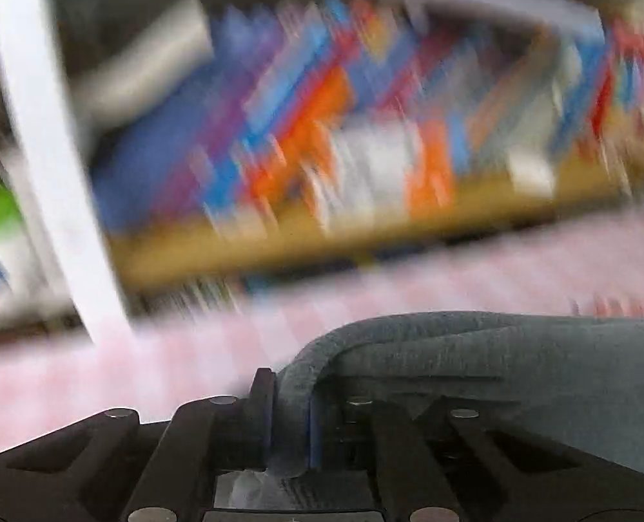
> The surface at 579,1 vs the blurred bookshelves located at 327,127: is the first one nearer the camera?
No
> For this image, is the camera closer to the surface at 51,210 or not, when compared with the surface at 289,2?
Yes
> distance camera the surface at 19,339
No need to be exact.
Somewhere near 390 mm.
